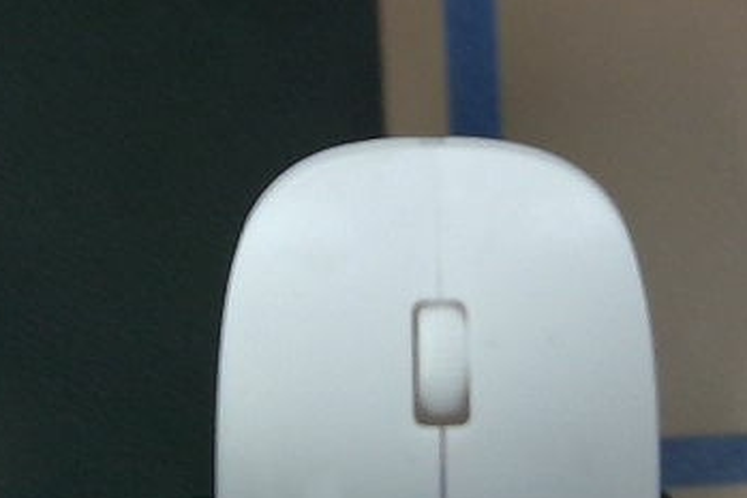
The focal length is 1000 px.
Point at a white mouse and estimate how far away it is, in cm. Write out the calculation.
Location: (439, 475)
Opposite edges: (219, 418), (656, 418)
Span in the image = 656 − 219 = 437 px
Real span ≈ 5.9 cm
Distance from the camera = focal length × real span ÷ span in the image = 1000 × 5.9 ÷ 437 = 13.5 cm
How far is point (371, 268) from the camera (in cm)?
13.4
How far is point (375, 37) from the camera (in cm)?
18.5
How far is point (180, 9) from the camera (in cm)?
18.2
